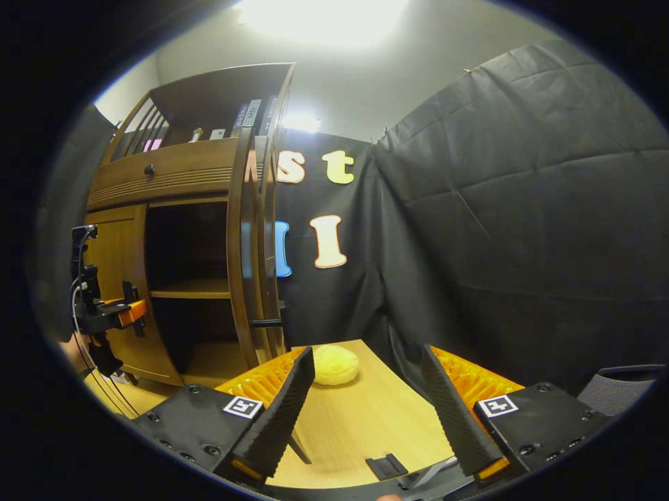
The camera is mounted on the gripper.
The estimated depth of the surface at x=296, y=264 from the camera is 125.7 cm.
The estimated depth of the surface at x=293, y=255 from the camera is 125.7 cm.
The estimated depth of the pale wooden table at pixel x=367, y=417 from the camera is 41.2 cm.
The estimated depth of the surface at x=277, y=216 from the camera is 124.2 cm.
